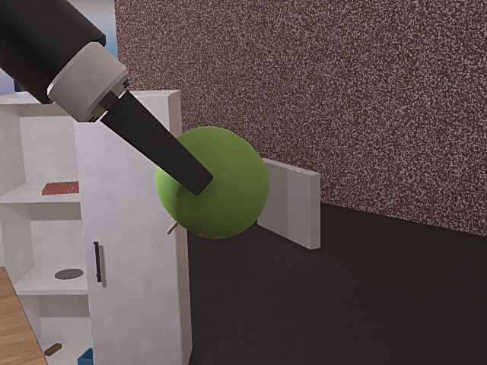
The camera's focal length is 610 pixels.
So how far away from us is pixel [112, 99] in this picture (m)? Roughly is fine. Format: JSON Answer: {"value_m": 0.3}
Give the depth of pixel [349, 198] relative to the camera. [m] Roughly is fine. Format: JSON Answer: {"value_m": 4.0}
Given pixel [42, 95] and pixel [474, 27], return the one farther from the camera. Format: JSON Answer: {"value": "pixel [474, 27]"}
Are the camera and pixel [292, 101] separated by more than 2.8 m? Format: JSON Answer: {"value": true}
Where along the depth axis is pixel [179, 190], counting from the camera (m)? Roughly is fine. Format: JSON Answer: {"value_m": 0.4}
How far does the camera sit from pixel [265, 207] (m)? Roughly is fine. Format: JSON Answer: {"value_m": 3.6}
